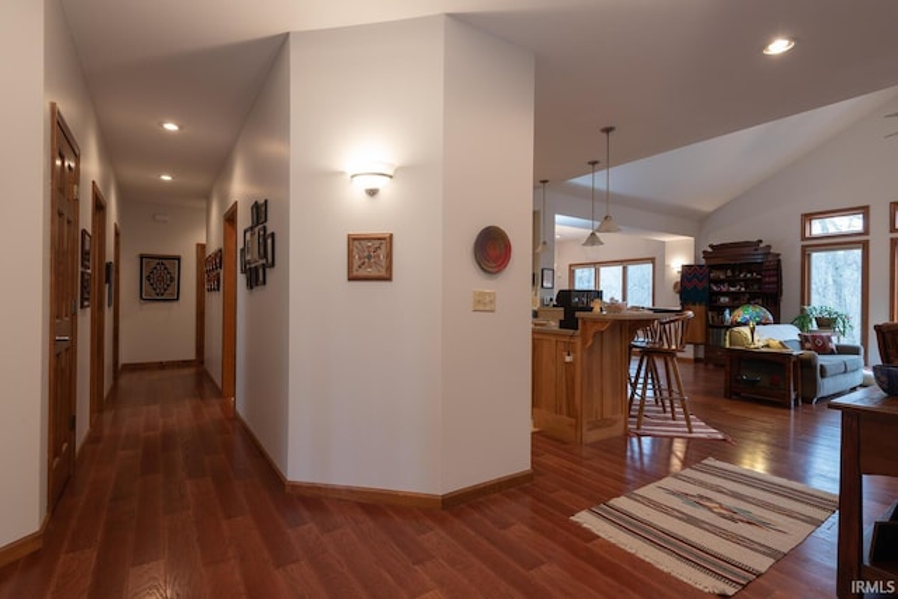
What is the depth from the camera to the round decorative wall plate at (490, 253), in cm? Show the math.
Edge pixels: (492, 225), (492, 275)
Actual size across the view ≈ 29.0 cm
Apparent size = 275 - 225 = 50 px
Focal length ≈ 440 px
Distance from the camera = focal length × actual size / apparent size = 440 × 29.0 / 50 = 255.2 cm
